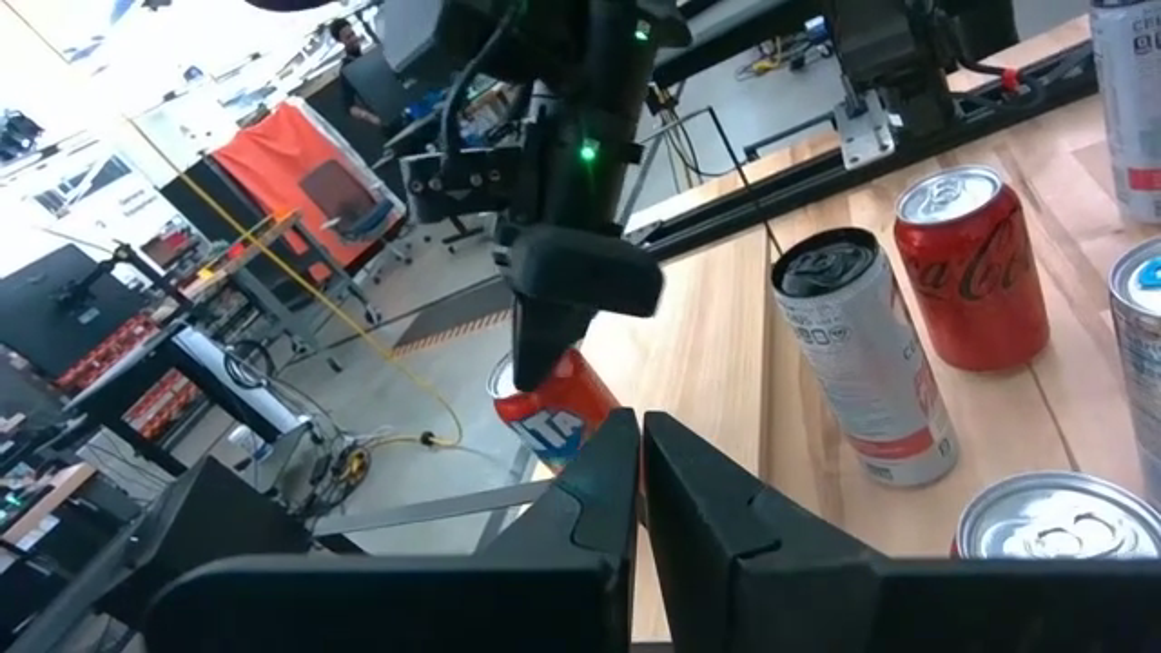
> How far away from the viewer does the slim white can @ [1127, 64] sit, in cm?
34 centimeters
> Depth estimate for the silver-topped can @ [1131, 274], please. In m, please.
0.22 meters
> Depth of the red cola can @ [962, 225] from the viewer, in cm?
32 centimeters
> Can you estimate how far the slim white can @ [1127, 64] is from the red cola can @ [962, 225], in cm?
15 centimeters
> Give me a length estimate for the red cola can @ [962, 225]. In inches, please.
5 inches
